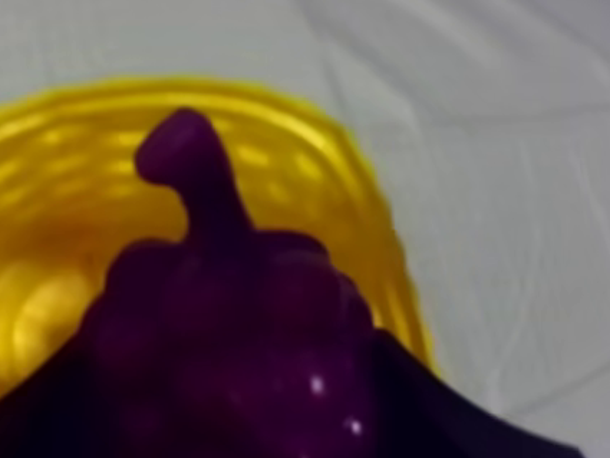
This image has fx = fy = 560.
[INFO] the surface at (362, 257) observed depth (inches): 7.6
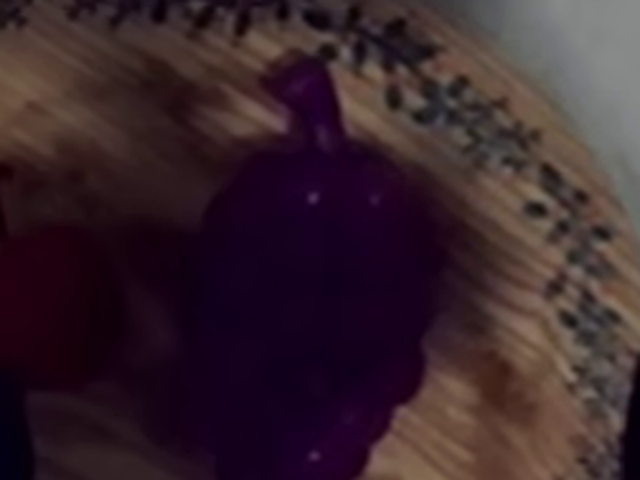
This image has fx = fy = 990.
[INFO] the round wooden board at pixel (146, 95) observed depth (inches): 10.9
